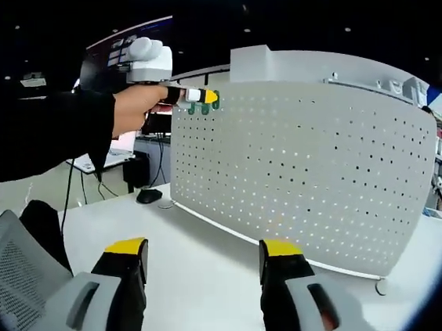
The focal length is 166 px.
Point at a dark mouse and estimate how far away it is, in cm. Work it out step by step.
Position in the image: (148, 196)
Opposite edges: (137, 196), (162, 196)
Size in pixels = 162 - 137 = 25 px
True size ≈ 8.8 cm
Distance from the camera = focal length × true size / size in pixels = 166 × 8.8 / 25 = 58.4 cm
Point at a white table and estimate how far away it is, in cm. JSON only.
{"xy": [199, 229], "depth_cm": 41.6}
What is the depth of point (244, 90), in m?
0.33
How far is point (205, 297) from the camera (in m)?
0.21
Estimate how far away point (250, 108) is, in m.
0.33
